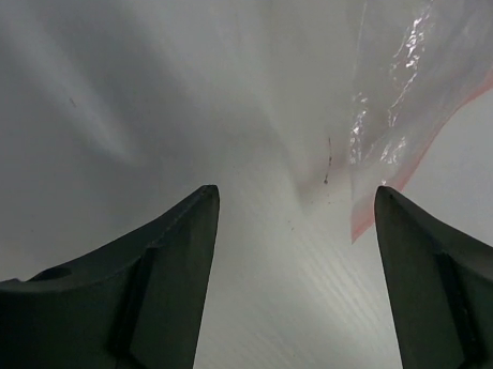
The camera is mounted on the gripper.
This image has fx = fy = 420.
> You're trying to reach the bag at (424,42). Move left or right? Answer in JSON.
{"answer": "right"}
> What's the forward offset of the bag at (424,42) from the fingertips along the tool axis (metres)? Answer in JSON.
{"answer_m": 0.114}
